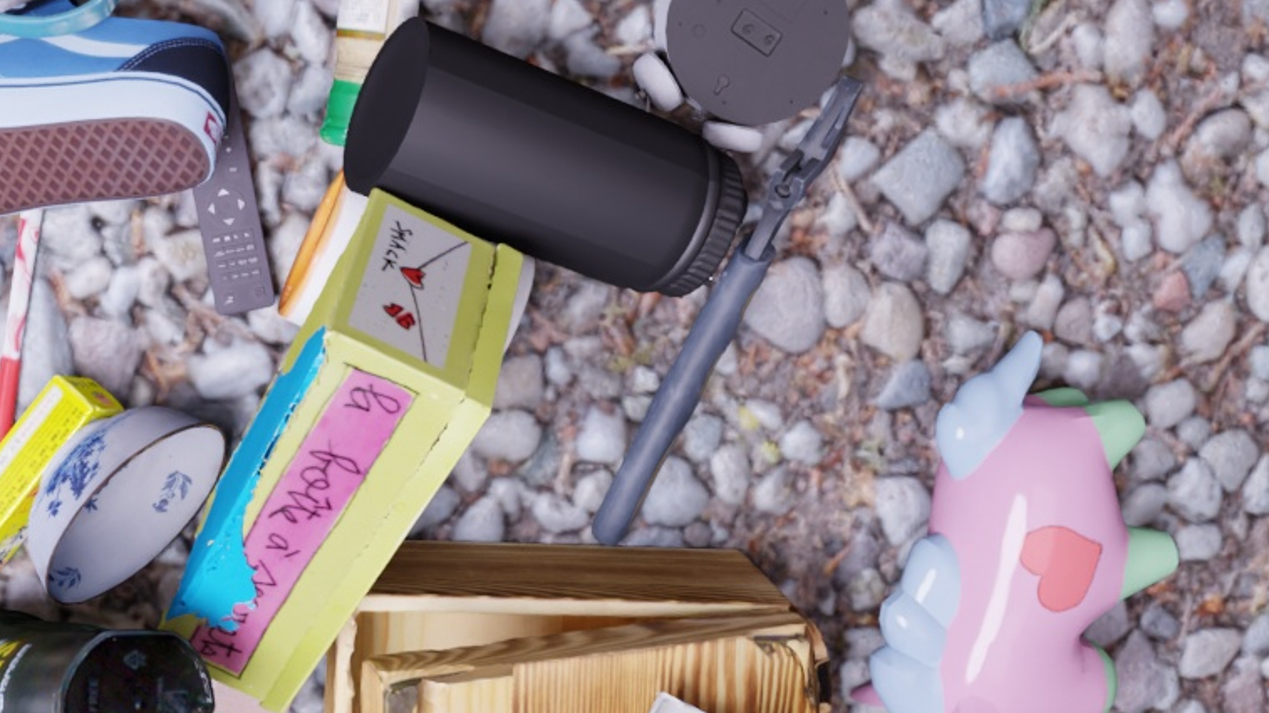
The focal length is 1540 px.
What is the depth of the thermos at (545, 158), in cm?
74.3
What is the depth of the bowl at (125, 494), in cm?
76.4
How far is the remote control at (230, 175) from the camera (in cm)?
78.2
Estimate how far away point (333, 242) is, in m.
0.724
